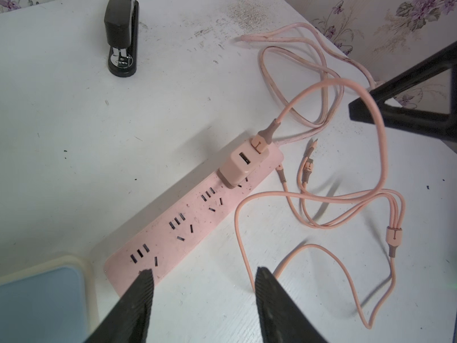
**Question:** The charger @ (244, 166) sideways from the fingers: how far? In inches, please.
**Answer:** 1.4in to the right, approximately.

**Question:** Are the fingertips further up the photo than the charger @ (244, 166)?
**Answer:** No.

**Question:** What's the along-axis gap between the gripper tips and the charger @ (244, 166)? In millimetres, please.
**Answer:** I'd say 96mm.

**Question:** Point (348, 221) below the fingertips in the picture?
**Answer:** No.

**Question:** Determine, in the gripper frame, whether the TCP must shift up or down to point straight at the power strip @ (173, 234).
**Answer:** The gripper should go down.

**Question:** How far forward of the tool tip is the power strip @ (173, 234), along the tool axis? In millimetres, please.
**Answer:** The power strip @ (173, 234): 76mm.

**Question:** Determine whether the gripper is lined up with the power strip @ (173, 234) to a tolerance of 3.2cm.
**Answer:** no

